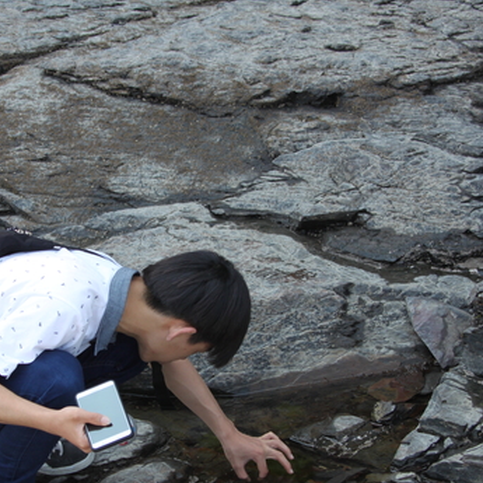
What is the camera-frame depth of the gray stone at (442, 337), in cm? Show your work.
Edges: (442, 301), (442, 368)
Real size across the view ≈ 24.9 cm
Apparent size = 368 − 301 = 67 px
Focal length ≈ 780 px
Distance from the camera = focal length × real size ÷ apparent size = 780 × 24.9 ÷ 67 = 289.9 cm
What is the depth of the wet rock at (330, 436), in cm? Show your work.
Edges: (289, 439), (382, 428)
Real size across the view ≈ 30.8 cm
Apparent size = √((382 − 289)² + (439 − 428)²) = 94 px
Distance from the camera = focal length × real size ÷ apparent size = 780 × 30.8 ÷ 94 = 255.6 cm
